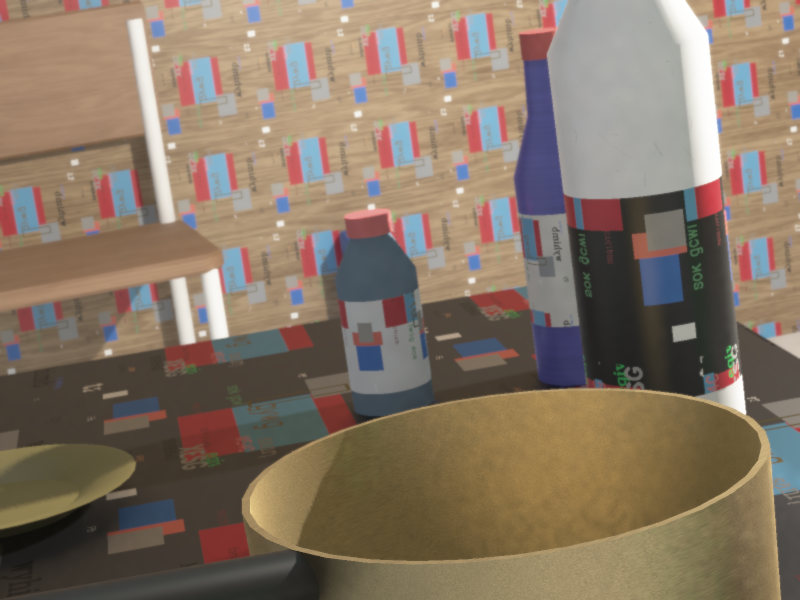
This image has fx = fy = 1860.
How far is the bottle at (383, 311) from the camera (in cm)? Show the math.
Actual size ≈ 5.3 cm
Edge pixels: (341, 317), (421, 306)
Size in pixels = √((421 - 341)² + (317 - 306)²) = 81 px
Depth = focal length · actual size / size in pixels = 1860 · 5.3 / 81 = 121.7 cm
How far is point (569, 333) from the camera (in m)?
1.218
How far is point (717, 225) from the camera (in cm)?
101.8
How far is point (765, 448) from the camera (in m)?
0.682
